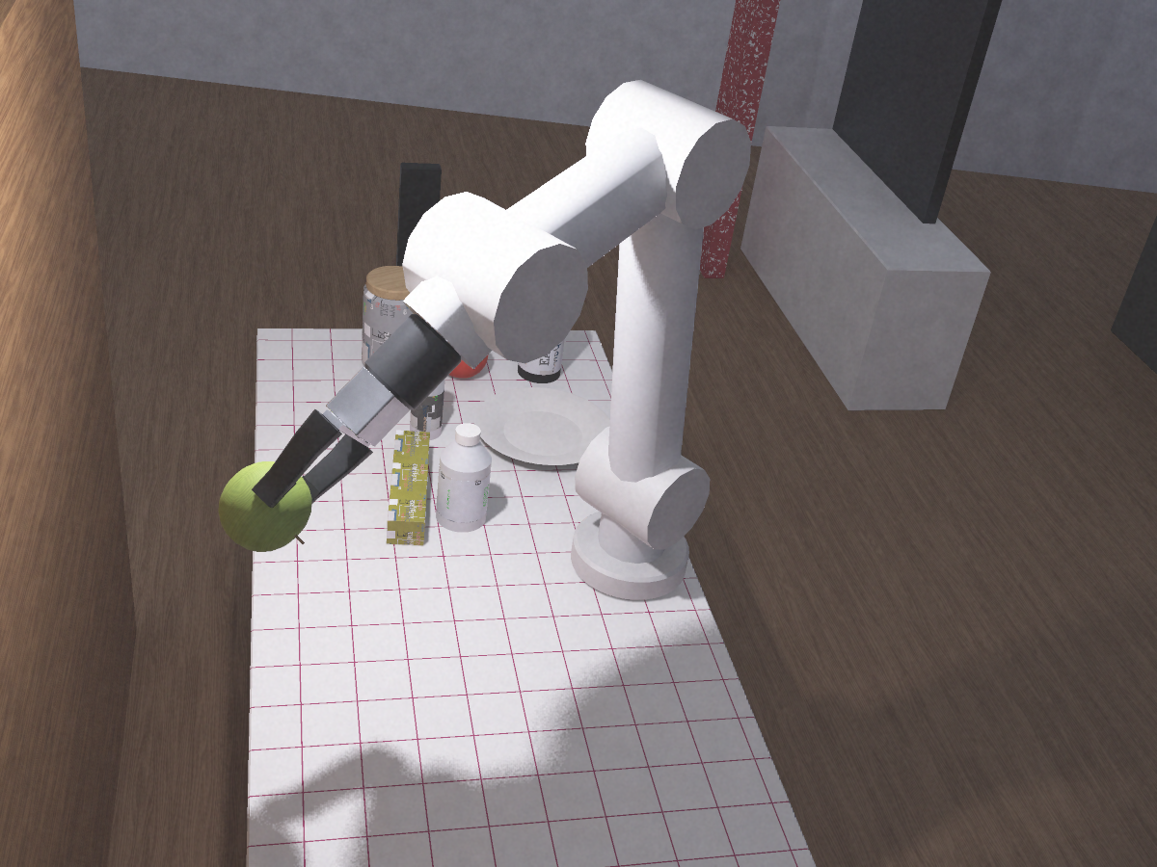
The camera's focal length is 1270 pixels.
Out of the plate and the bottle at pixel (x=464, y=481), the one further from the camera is the plate.
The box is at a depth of 5.1 feet.
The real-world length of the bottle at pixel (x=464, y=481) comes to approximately 0.5 feet.
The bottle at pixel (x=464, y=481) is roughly 0.2 feet across.
